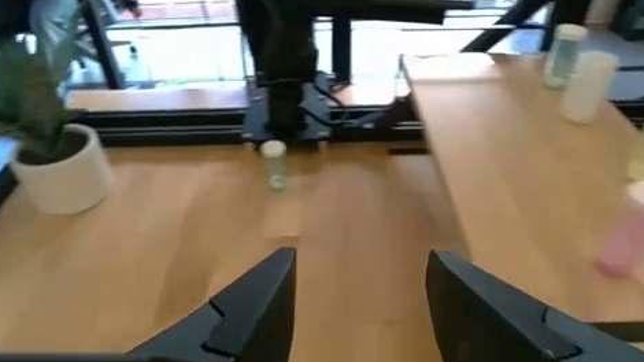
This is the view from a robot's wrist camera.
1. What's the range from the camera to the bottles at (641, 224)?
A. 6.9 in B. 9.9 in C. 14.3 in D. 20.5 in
B.
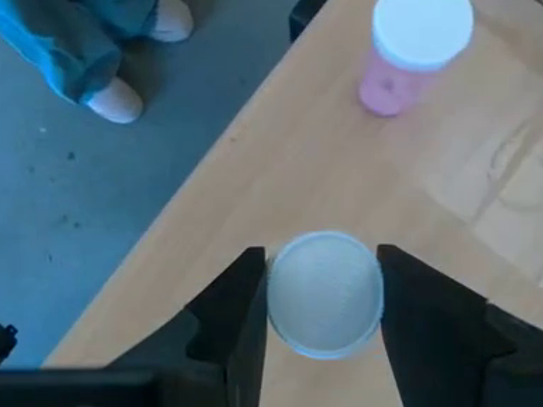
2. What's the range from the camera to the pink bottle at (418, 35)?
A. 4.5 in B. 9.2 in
A.
